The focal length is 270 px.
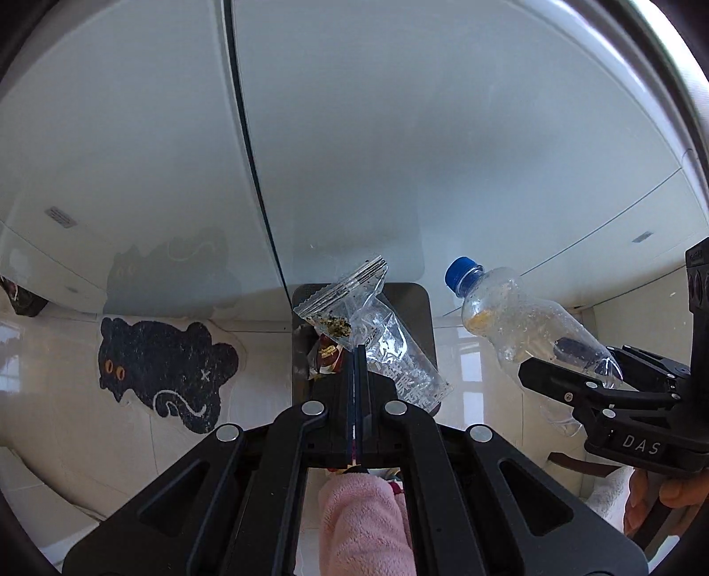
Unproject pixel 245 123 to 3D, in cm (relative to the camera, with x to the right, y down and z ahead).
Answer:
(-5.8, -8.5, 11.7)

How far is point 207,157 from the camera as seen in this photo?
0.136 metres

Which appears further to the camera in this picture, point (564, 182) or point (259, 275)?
point (259, 275)

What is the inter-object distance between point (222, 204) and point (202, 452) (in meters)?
0.181

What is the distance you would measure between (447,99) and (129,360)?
3.051ft

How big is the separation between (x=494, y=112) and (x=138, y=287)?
1.753 ft

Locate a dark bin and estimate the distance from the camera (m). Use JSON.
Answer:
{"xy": [421, 310], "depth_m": 0.391}

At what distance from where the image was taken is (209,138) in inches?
4.82

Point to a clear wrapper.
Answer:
(385, 346)

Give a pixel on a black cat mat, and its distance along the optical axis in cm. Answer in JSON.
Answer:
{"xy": [163, 367], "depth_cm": 61.1}

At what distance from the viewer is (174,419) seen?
0.574 m

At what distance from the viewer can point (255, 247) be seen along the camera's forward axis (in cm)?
26.4

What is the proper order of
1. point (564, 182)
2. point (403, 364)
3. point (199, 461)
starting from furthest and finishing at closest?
point (564, 182) → point (403, 364) → point (199, 461)

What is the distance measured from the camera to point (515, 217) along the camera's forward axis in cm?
22.3

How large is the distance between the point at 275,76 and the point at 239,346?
2.264 ft

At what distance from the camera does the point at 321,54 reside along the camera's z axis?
84 mm

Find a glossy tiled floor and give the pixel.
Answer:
(53, 354)

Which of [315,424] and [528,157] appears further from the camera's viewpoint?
[528,157]

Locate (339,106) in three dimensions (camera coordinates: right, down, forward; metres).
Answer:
(-0.008, -0.089, 0.115)

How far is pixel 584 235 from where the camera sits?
0.826 feet

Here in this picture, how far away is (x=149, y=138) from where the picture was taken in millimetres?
107
